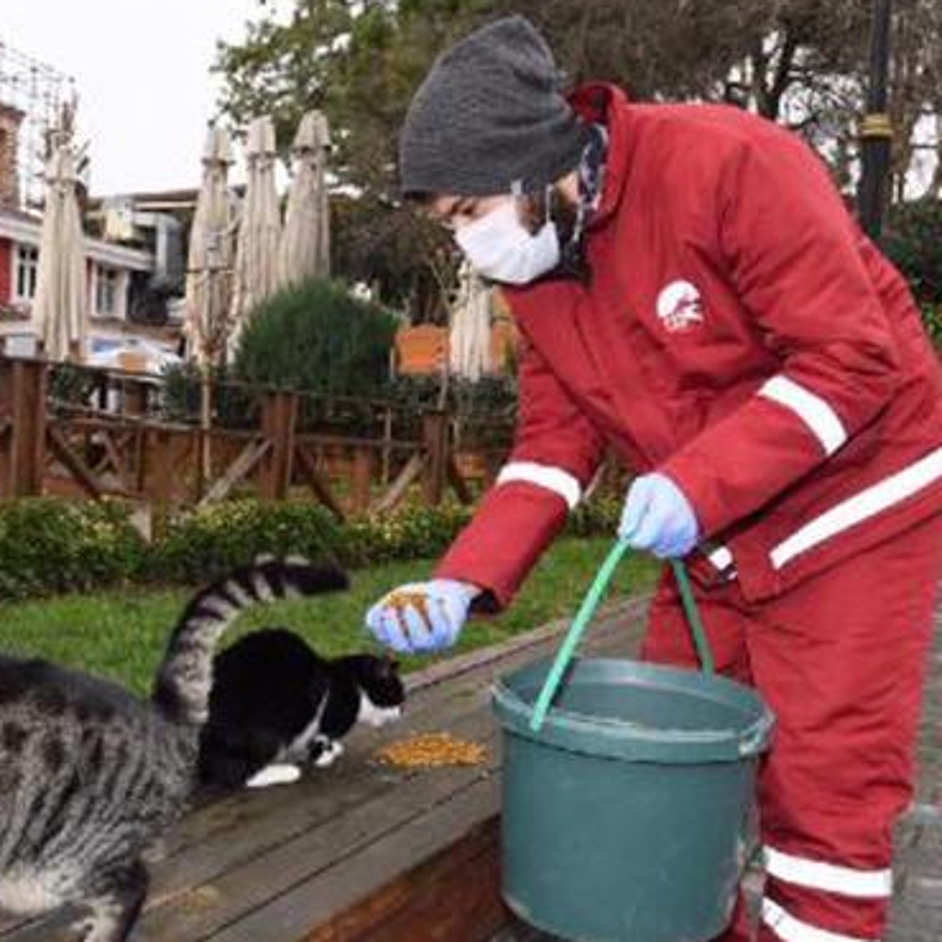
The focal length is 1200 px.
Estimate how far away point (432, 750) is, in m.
3.438
